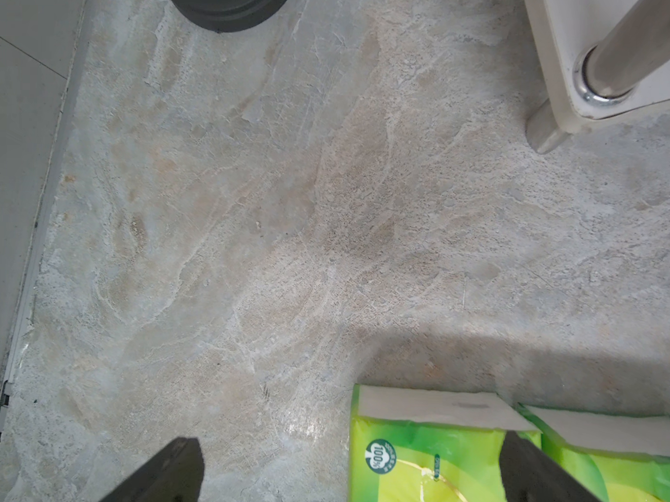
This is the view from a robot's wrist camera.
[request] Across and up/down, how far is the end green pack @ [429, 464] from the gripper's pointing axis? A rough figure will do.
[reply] Right 4 centimeters / down 7 centimeters.
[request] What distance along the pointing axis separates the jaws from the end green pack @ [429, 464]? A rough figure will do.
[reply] 4 centimeters.
